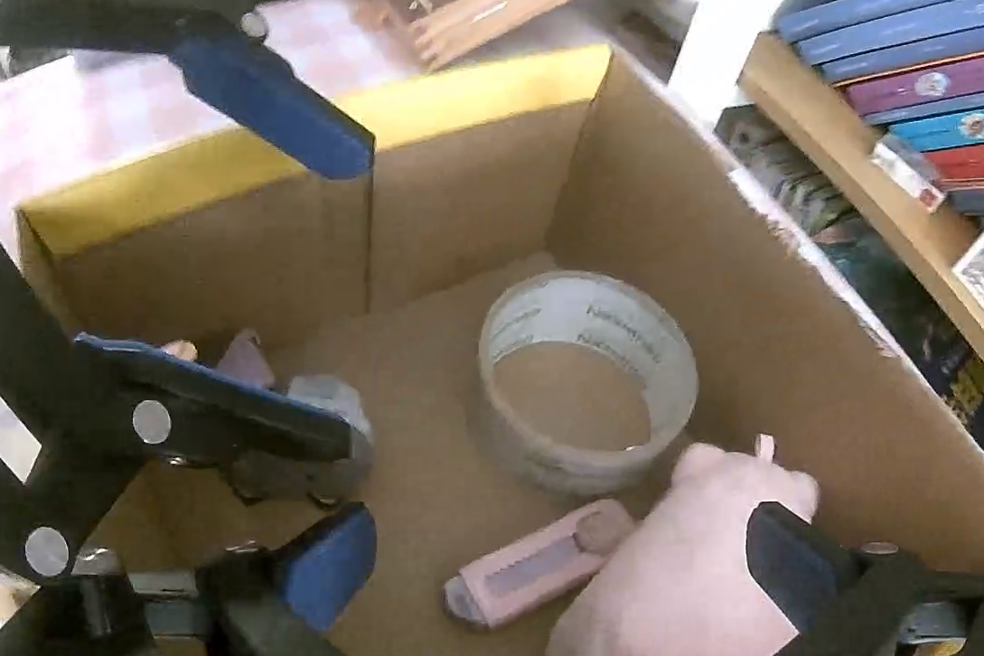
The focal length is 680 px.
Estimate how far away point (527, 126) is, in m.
0.245
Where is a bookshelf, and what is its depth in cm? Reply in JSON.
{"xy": [813, 114], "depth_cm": 39.7}
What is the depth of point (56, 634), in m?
0.059
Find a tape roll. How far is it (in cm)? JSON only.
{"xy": [603, 314], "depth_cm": 27.9}
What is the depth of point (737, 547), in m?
0.188
